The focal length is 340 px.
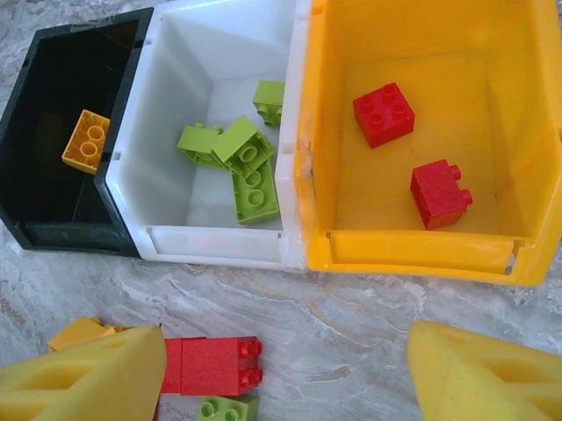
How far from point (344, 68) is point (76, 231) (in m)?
0.235

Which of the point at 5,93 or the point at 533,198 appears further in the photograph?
the point at 5,93

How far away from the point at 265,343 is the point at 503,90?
0.716 ft

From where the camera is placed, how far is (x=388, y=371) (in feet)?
0.667

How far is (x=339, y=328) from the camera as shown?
21.9 centimetres

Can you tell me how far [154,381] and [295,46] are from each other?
18.3cm

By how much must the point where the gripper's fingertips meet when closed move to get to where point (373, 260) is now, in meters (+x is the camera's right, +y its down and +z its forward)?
(0.049, -0.008, 0.095)

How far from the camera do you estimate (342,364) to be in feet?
0.696

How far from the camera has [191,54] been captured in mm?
277

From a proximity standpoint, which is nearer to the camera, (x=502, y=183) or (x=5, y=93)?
(x=502, y=183)

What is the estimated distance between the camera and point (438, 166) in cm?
19.6

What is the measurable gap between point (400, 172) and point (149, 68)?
18.6 cm

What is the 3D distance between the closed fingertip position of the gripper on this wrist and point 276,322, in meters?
0.145

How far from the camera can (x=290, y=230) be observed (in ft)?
0.629

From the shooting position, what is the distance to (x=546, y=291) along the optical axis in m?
0.192

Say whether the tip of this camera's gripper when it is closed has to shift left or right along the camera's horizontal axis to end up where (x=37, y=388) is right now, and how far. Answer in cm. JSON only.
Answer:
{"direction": "left", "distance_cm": 4.6}

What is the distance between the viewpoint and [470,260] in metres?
0.174

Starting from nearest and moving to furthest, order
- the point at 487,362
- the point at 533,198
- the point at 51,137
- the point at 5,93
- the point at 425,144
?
the point at 487,362 < the point at 533,198 < the point at 425,144 < the point at 51,137 < the point at 5,93

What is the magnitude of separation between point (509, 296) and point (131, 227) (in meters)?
0.237

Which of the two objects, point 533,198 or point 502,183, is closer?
point 533,198

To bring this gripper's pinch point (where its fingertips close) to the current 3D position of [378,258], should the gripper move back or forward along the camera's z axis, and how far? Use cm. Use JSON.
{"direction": "forward", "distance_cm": 9.4}

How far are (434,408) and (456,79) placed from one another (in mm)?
232

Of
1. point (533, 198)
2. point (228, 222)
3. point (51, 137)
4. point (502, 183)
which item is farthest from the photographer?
point (51, 137)

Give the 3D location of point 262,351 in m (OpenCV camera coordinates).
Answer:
(-0.013, 0.094, 0.229)

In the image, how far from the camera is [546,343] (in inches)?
7.28

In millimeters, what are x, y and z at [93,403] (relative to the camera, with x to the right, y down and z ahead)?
(-34, 35, 61)

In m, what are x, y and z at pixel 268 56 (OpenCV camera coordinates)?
(-0.011, -0.124, 0.274)
